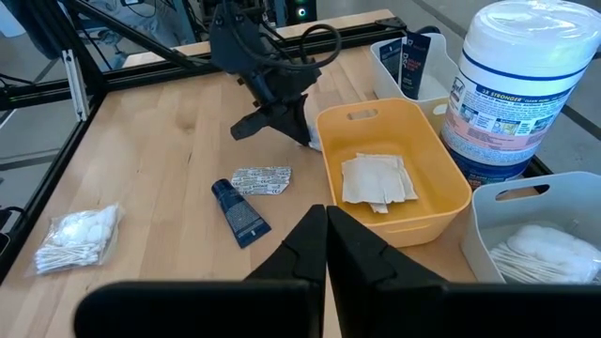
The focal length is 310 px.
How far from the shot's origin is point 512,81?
0.28 meters

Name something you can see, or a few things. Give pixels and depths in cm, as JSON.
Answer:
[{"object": "dark tube", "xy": [239, 213], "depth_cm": 40.7}, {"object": "printed bandage sachet", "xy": [261, 181], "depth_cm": 46.1}]

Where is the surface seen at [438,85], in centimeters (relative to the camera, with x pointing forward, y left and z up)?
(57.4, -26.2, 15.3)

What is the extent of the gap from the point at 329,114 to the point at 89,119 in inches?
21.05

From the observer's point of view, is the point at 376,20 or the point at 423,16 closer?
the point at 376,20

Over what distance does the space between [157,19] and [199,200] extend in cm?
206.0

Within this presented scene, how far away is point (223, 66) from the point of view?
1.213ft

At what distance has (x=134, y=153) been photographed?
54.8 centimetres

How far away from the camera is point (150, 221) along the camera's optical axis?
43.5 centimetres

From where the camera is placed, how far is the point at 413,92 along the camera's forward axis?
526 millimetres

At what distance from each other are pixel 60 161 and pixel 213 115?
0.29 m

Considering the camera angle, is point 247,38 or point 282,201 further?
point 282,201

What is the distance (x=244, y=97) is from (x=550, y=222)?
1.761 feet

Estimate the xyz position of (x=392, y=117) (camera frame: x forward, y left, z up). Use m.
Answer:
(0.449, -0.137, 0.072)

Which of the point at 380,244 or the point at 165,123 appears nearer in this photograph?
the point at 380,244

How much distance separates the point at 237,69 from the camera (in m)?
0.37

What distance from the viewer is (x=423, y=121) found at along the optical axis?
1.315 feet

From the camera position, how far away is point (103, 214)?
0.43 meters
